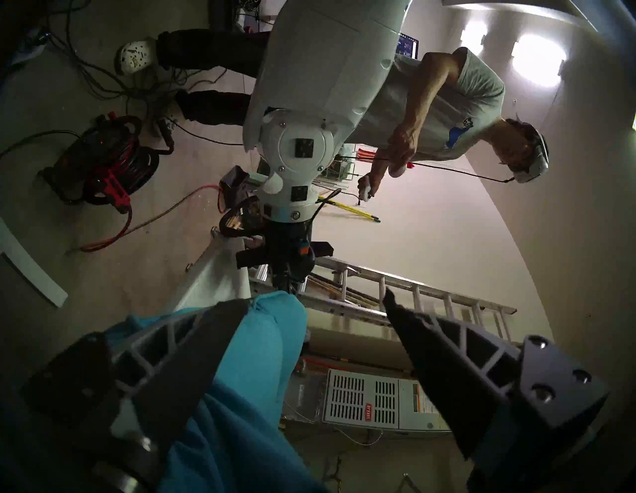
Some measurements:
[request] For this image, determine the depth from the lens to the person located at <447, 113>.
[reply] roughly 2.9 ft
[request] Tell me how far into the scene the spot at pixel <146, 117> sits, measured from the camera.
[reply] roughly 3.2 ft
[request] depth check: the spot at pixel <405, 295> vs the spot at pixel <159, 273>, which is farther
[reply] the spot at pixel <405, 295>
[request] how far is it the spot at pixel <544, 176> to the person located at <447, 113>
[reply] roughly 8.2 ft
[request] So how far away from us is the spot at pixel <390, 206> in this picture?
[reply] roughly 9.5 ft
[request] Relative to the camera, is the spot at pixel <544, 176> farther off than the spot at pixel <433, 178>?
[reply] no
